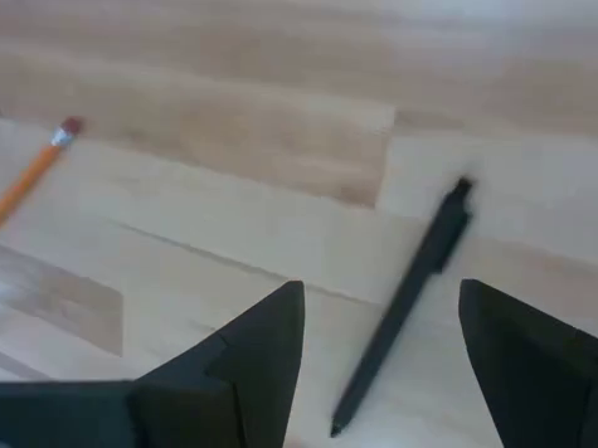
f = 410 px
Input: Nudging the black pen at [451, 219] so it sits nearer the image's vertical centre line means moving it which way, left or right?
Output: left
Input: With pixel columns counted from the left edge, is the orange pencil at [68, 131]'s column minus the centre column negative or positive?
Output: negative
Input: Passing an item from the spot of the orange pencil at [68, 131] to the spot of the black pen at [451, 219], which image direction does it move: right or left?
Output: right
